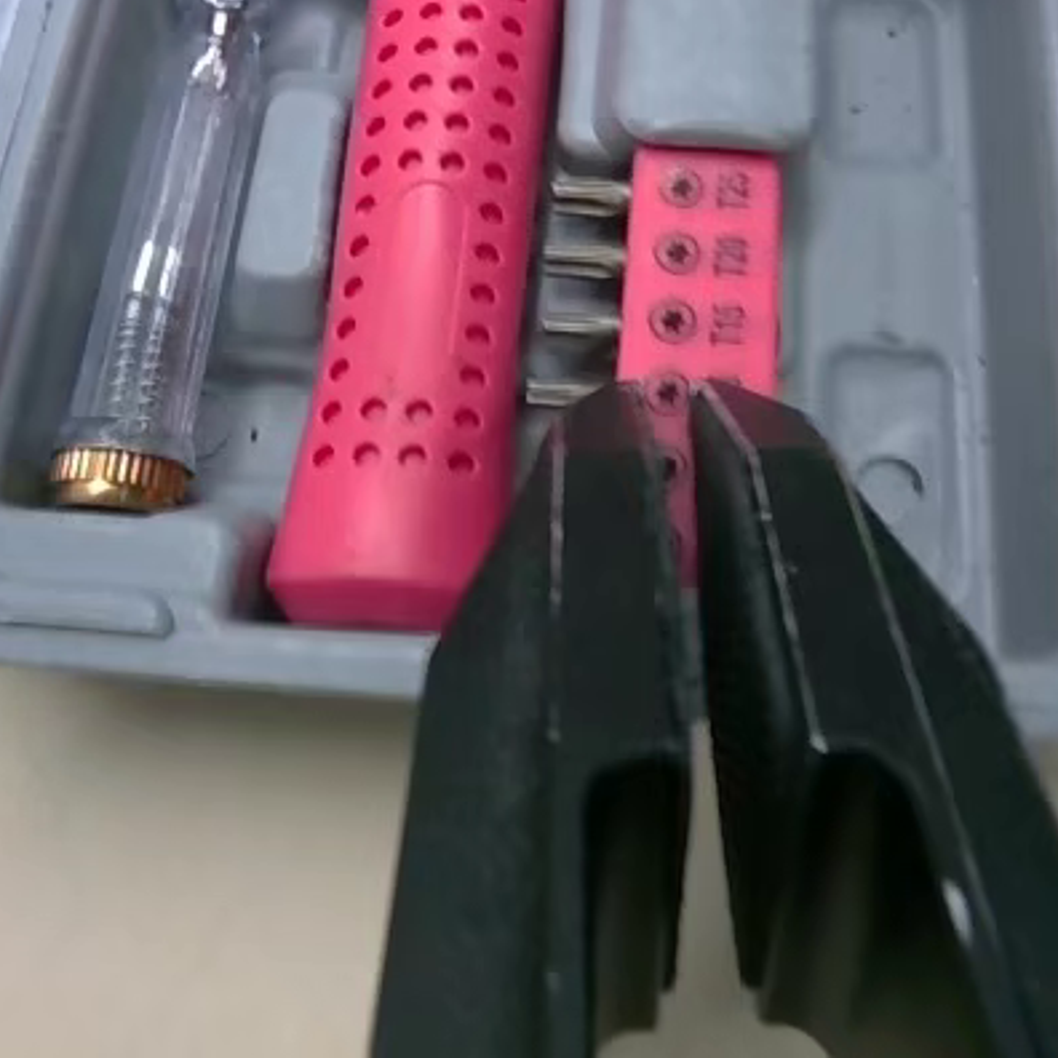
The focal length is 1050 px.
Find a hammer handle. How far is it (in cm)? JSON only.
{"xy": [426, 233], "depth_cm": 10.9}
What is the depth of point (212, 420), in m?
0.12
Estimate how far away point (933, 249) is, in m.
0.12
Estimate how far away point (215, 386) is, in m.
0.12
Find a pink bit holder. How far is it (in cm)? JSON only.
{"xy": [693, 244], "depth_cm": 10.9}
